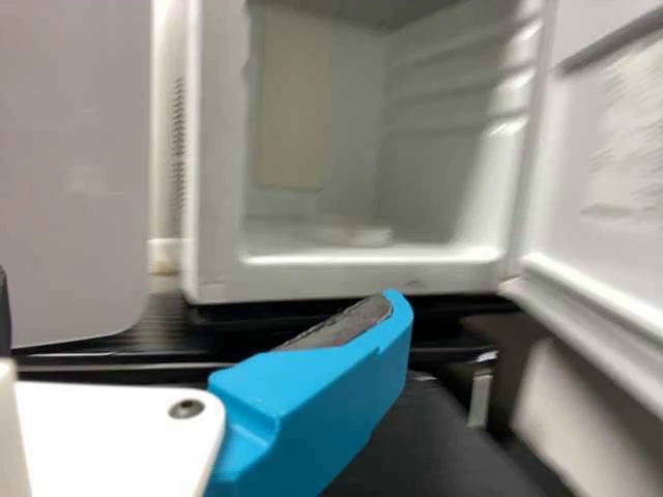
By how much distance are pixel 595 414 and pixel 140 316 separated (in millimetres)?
379

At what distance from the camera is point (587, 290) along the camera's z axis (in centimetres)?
29.9

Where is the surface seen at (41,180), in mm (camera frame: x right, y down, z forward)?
(-194, -45, 315)

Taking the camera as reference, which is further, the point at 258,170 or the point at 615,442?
the point at 258,170

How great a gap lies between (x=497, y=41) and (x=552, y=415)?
1.176 ft

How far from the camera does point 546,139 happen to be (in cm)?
38.9

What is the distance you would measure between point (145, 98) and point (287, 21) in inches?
12.26

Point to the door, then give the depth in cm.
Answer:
[610, 165], 29.2 cm

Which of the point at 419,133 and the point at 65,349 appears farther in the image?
the point at 419,133

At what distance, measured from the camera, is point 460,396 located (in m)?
0.415

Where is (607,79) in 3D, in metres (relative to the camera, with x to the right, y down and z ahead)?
(0.176, -0.108, 0.299)

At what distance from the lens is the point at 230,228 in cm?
34.4

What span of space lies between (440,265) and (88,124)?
0.299 m

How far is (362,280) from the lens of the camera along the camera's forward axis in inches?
15.49

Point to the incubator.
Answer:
(346, 273)

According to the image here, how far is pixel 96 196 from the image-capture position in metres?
0.331

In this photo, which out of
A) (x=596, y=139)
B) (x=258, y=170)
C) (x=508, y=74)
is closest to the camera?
(x=596, y=139)

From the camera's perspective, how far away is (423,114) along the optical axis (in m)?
0.557

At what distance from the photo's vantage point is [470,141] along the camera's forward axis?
48.2 cm
